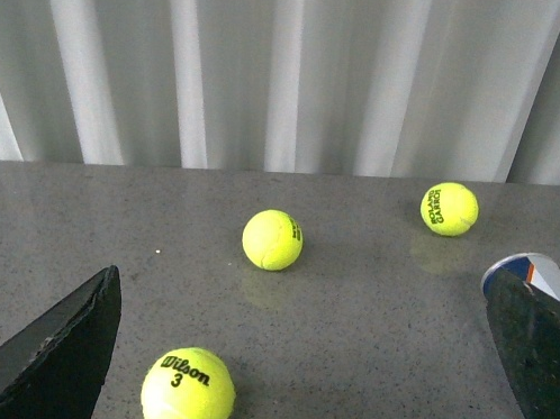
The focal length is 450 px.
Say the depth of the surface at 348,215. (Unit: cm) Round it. 63 centimetres
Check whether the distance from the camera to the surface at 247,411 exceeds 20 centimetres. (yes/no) yes
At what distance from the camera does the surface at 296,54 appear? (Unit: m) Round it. 0.60 metres
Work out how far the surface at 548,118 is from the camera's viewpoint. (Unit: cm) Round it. 69 centimetres
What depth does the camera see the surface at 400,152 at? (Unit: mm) 705 millimetres
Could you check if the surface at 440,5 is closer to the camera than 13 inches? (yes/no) no
